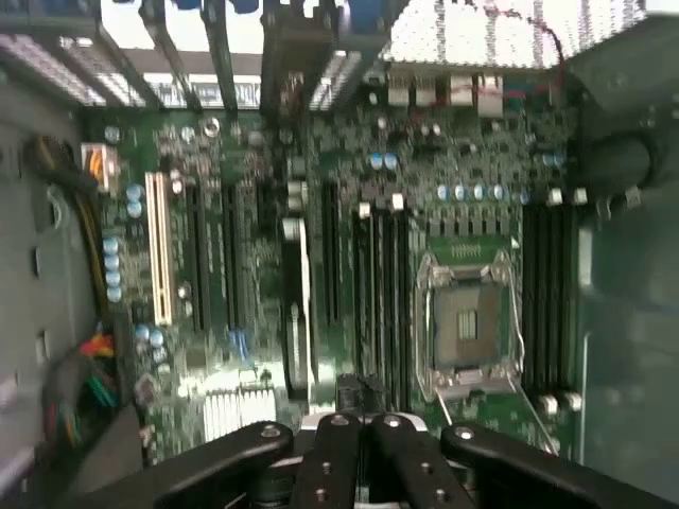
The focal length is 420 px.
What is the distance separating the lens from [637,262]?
263mm

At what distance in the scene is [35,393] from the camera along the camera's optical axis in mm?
179

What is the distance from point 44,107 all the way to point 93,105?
0.108ft

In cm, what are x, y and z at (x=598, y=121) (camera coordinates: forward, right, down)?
(28.0, 17.7, -9.4)

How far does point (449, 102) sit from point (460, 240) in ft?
0.297

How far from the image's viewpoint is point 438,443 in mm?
102

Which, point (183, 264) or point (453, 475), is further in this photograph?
point (183, 264)

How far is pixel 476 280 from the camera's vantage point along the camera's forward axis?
290 millimetres

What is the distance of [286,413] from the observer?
10.65 inches

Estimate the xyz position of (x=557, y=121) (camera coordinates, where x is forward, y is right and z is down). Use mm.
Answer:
(295, 156, -98)

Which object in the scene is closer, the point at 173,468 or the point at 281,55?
the point at 173,468

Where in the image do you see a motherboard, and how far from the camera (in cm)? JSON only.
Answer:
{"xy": [351, 244], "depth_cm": 27.2}

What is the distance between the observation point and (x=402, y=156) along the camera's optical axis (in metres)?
0.274

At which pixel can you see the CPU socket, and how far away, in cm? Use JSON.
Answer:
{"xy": [472, 317], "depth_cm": 29.2}

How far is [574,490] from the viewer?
7.8 centimetres

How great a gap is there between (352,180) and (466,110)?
8.3cm

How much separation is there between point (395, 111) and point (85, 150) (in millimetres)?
180

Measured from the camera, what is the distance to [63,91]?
201mm
